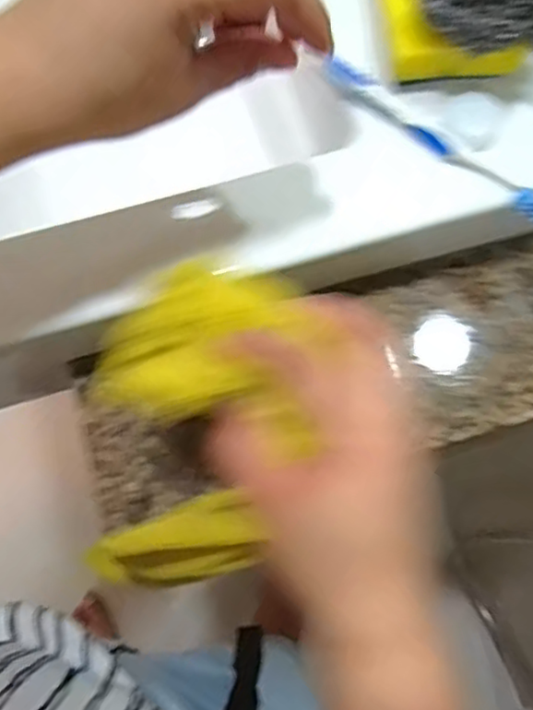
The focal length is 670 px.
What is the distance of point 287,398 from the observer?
279 millimetres

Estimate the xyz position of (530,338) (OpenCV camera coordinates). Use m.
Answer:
(0.166, -0.010, 0.417)

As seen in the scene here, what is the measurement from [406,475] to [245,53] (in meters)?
0.182

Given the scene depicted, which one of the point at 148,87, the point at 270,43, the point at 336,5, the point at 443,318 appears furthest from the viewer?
the point at 336,5

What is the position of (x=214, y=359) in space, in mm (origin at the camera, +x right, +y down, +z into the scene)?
(-22, 2, 290)

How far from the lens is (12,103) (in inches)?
9.06

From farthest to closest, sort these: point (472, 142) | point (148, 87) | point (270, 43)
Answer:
point (472, 142) > point (270, 43) > point (148, 87)

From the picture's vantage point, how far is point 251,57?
0.273 meters

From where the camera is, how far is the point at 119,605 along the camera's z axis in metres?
1.201

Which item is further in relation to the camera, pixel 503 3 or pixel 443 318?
pixel 443 318

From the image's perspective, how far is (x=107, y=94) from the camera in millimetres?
237

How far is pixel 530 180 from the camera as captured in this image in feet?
1.240

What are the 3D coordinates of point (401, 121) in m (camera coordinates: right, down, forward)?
(0.077, -0.133, 0.376)

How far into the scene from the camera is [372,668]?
256mm

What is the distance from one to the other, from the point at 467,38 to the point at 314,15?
12.6 cm

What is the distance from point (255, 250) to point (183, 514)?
14.4 centimetres

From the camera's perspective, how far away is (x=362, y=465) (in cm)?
26.3

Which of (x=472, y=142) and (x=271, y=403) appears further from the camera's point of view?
(x=472, y=142)

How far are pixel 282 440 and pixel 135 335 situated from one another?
8.7 centimetres

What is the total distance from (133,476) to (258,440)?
0.140 m

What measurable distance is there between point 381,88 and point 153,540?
0.282 meters

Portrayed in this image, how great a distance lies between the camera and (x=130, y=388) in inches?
11.78

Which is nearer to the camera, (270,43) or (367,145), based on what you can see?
(270,43)
